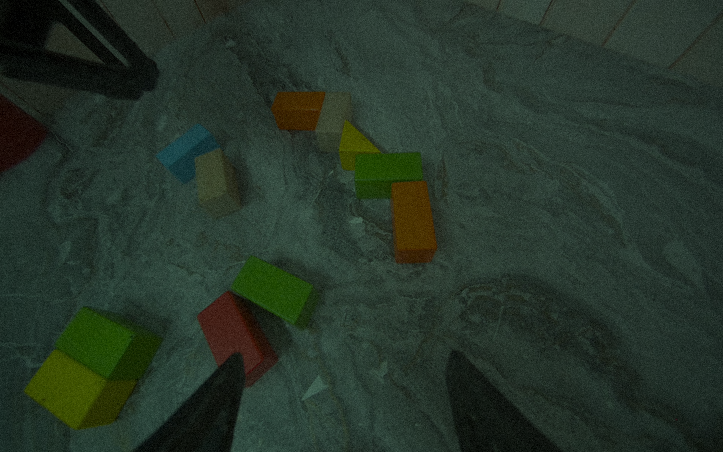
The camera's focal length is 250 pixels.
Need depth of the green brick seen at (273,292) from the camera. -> The camera is separated from the green brick seen at (273,292) by 18.8 centimeters.
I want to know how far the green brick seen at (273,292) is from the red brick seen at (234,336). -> As the crow flies, the green brick seen at (273,292) to the red brick seen at (234,336) is 3.8 centimeters.
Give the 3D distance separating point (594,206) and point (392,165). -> The distance of point (594,206) from point (392,165) is about 17.9 centimeters.
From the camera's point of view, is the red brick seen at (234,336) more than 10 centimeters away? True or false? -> True.
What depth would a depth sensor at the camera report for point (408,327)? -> Measured from the camera, point (408,327) is 19.4 centimeters away.
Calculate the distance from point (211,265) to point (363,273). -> The 3D distance between point (211,265) and point (363,273) comes to 14.2 centimeters.
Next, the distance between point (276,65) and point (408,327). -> Going straight from point (276,65) to point (408,327) covers 37.7 centimeters.
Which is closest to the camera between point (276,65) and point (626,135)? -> Depth-wise, of point (276,65) and point (626,135), the nearer is point (626,135).
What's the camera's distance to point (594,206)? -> The range from the camera to point (594,206) is 22.0 centimeters.
